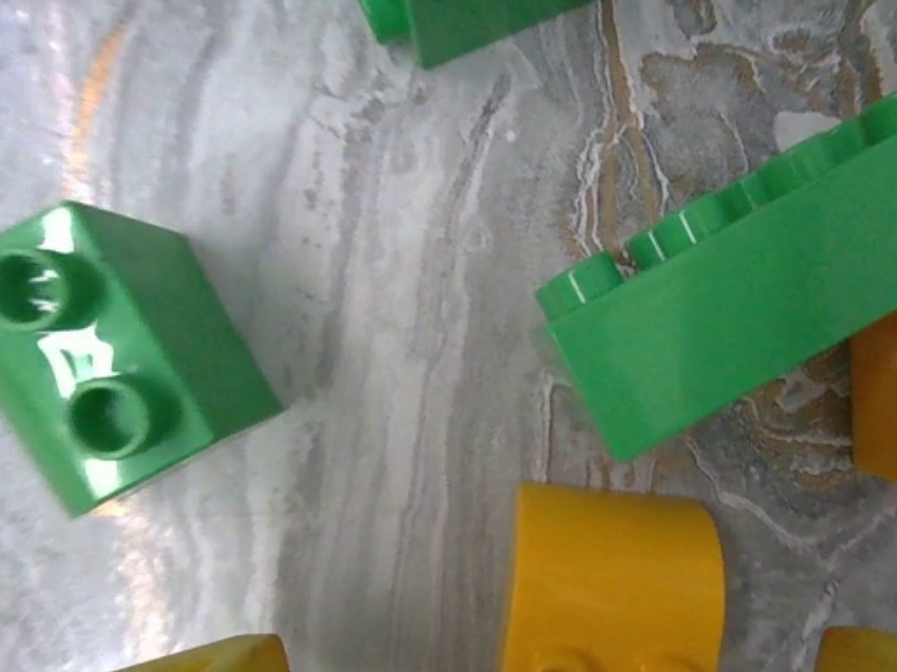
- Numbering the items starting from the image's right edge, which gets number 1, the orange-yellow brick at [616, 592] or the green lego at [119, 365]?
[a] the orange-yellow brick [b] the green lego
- a
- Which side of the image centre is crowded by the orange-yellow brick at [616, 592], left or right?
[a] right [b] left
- a
